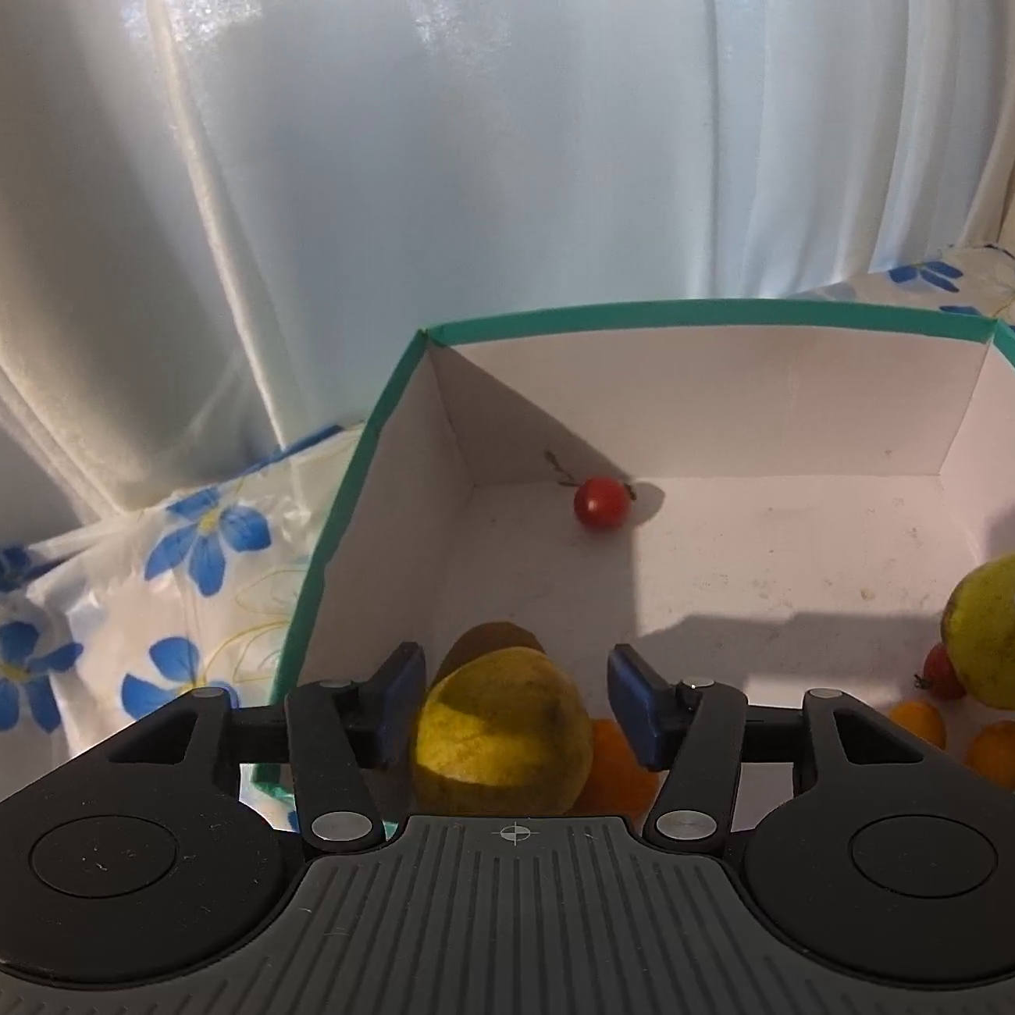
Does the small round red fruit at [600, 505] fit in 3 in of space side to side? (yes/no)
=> yes
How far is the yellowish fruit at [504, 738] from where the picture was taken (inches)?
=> 6.0
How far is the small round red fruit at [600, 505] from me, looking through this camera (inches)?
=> 11.1
